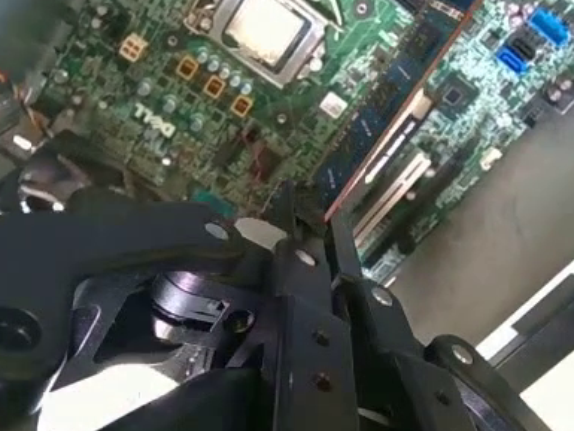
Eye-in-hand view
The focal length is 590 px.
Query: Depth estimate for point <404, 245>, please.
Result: 15.0 inches
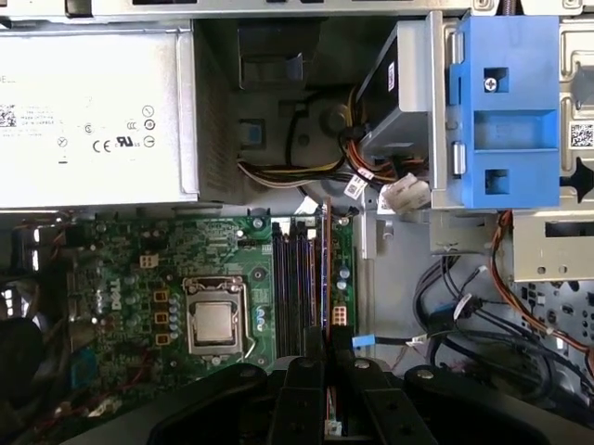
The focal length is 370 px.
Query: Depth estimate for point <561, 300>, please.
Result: 10.8 inches
